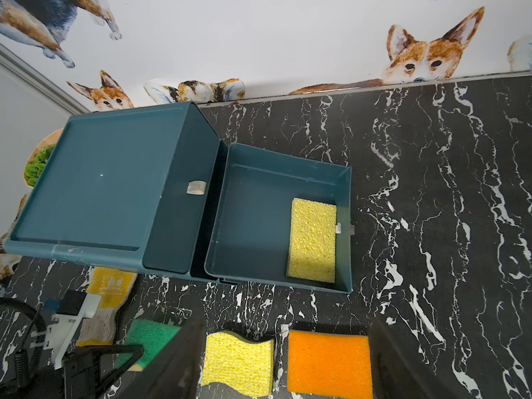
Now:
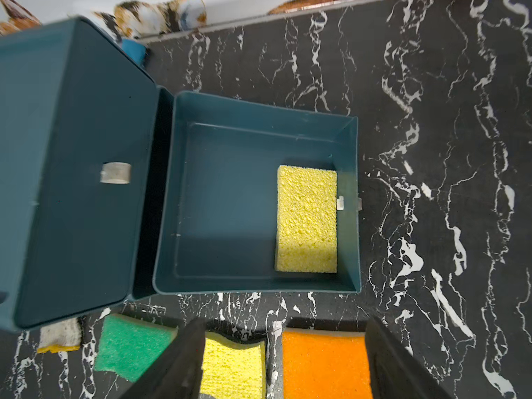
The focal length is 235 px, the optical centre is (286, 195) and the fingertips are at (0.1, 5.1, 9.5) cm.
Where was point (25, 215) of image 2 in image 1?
[154, 203]
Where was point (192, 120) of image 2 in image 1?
[234, 162]
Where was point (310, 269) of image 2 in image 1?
[313, 277]
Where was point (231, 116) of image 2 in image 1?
[261, 161]
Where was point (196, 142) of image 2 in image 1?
[235, 177]
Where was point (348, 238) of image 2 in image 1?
[343, 255]
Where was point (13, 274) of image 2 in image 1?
[143, 234]
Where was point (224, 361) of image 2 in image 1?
[239, 354]
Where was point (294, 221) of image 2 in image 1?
[302, 239]
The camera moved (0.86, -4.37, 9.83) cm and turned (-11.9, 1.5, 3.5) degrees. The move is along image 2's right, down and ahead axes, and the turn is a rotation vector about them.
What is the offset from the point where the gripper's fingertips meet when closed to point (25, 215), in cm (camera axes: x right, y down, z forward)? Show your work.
Match in image 1: (154, 203)
Lens distortion: small
Without the rotation = (154, 203) rotated by (11.9, -1.5, -3.5) degrees = (143, 162)
Parallax in x = 143 - 25 = 118 px
Pixels from centre = 143 - 286 = -143 px
Depth = (focal length * move right - pixels from centre * move ahead) / parallax = (235 * 0.86 - (-143) * 9.83) / 118 = (202.1 - (-1405.69)) / 118 = 1607.79 / 118 = 13.6 cm
Right of the camera: about -15.2 cm
Down from the camera: about 1.0 cm
From the fingertips = (right, down, depth) - fingertips = (-15.2, 1.0, 13.6) - (0.1, 5.1, 9.5) = (-15.3, -4.1, 4.1) cm
Is that point where the fingertips would close? no
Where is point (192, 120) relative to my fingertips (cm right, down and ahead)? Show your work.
Match in image 1: (234, 162)
Lens distortion: small
Without the rotation = (234, 162) rotated by (11.9, -1.5, -3.5) degrees = (221, 113)
Parallax in x = 221 - 192 = 29 px
Pixels from centre = 221 - 286 = -65 px
Depth = (focal length * move right - pixels from centre * move ahead) / parallax = (235 * 0.86 - (-65) * 9.83) / 29 = (202.1 - (-638.95)) / 29 = 841.05 / 29 = 29.0 cm
Right of the camera: about -11.6 cm
Down from the camera: about -8.7 cm
From the fingertips = (right, down, depth) - fingertips = (-11.6, -8.7, 29.0) - (0.1, 5.1, 9.5) = (-11.7, -13.8, 19.5) cm
Is that point where the fingertips would close? no
